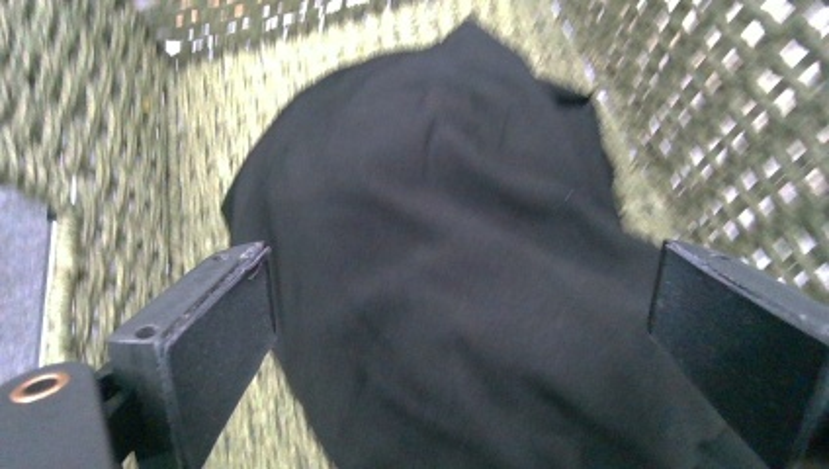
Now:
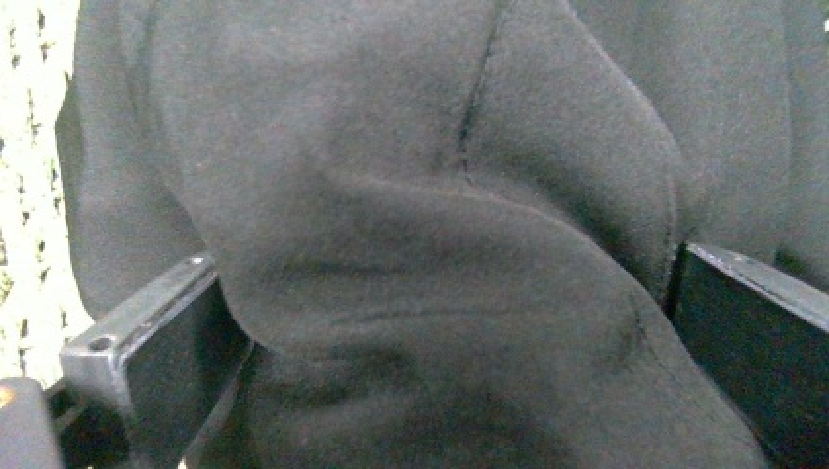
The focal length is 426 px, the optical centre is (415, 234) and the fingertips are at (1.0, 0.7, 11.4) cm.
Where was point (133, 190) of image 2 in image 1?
[263, 254]
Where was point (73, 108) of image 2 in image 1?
[233, 194]
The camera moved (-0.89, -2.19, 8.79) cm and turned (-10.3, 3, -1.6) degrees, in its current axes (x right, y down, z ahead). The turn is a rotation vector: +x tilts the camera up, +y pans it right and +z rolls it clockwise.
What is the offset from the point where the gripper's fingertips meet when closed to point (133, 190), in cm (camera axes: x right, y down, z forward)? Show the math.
Same point in image 1: (263, 254)
Lens distortion: small
Corrected for the turn = (263, 254) rotated by (10.3, -3, 1.6) degrees = (236, 172)
Disparity in x = 236 − 133 = 103 px
Pixels from centre = 236 − 415 = -179 px
Depth = (focal length × move right − pixels from centre × move ahead) ÷ disparity = (426 × (-0.89) − (-179) × 8.79) ÷ 103 = (-379.14 − (-1573.41)) ÷ 103 = 1194.27 ÷ 103 = 11.6 cm
Right of the camera = (x − centre x) × depth ÷ focal length = (133 − 415) × 11.6 ÷ 426 = -7.7 cm
Down from the camera = (y − centre y) × depth ÷ focal length = (190 − 234) × 11.6 ÷ 426 = -1.2 cm
Offset = (right, down, depth) − fingertips = (-7.7, -1.2, 11.6) − (1.0, 0.7, 11.4) = (-8.7, -1.9, 0.2) cm
Between the fingers? no
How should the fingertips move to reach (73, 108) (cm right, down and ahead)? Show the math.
Same point in image 1: (233, 194)
Lens distortion: small
Corrected for the turn = (233, 194) rotated by (10.3, -3, 1.6) degrees = (201, 107)
Disparity in x = 201 − 73 = 128 px
Pixels from centre = 201 − 415 = -214 px
Depth = (focal length × move right − pixels from centre × move ahead) ÷ disparity = (426 × (-0.89) − (-214) × 8.79) ÷ 128 = (-379.14 − (-1881.06)) ÷ 128 = 1501.92 ÷ 128 = 11.7 cm
Right of the camera = (x − centre x) × depth ÷ focal length = (73 − 415) × 11.7 ÷ 426 = -9.4 cm
Down from the camera = (y − centre y) × depth ÷ focal length = (108 − 234) × 11.7 ÷ 426 = -3.5 cm
Offset = (right, down, depth) − fingertips = (-9.4, -3.5, 11.7) − (1.0, 0.7, 11.4) = (-10.4, -4.2, 0.3) cm
Between the fingers? no
